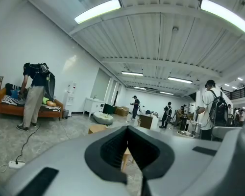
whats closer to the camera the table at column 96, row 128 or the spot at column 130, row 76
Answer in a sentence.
Of the table at column 96, row 128 and the spot at column 130, row 76, nearest the camera position is the table at column 96, row 128.
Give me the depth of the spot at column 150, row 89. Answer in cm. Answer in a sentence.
The camera is separated from the spot at column 150, row 89 by 524 centimeters.
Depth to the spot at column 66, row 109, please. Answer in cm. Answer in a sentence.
The spot at column 66, row 109 sits 223 centimeters from the camera.
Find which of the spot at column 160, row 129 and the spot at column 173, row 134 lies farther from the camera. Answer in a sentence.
From the camera's viewpoint, the farther of the spot at column 160, row 129 and the spot at column 173, row 134 is the spot at column 160, row 129.
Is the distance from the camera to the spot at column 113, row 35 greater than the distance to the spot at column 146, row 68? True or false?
False.
